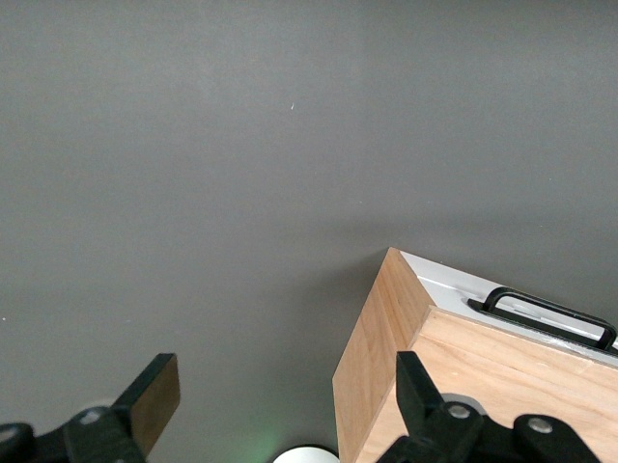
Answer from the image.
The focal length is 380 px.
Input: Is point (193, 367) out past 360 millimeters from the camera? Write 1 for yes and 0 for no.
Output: 1
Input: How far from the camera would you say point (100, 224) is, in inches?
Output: Approximately 22.6 inches
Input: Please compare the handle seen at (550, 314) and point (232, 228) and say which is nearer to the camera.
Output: The handle seen at (550, 314)
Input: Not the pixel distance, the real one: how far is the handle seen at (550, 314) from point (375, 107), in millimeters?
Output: Approximately 358 millimeters
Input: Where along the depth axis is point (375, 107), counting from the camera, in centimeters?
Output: Approximately 52.5 centimeters
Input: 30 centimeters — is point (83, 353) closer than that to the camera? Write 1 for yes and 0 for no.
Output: 0
